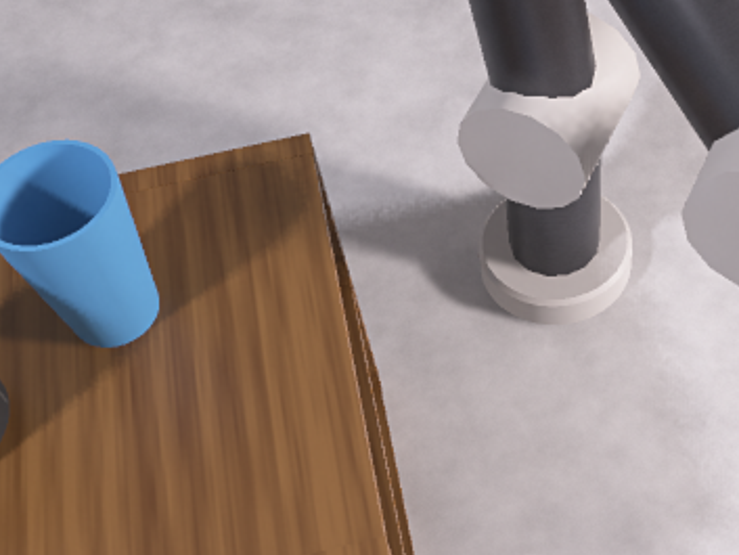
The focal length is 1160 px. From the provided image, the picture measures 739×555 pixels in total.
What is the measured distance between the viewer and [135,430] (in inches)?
23.94

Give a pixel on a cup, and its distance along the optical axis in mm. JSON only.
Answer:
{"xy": [84, 262], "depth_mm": 572}

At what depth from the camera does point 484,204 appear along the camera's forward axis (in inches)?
40.60

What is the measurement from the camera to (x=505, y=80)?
772 mm

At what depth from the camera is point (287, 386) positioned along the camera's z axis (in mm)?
609

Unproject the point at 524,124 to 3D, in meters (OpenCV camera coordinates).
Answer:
(0.104, -0.103, 0.771)

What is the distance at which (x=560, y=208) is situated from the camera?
0.86m

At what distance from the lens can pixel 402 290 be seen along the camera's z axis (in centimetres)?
99.0

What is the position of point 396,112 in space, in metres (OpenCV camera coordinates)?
(0.027, -0.159, 1.113)

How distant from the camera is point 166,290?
0.66m

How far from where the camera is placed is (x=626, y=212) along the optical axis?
3.287ft
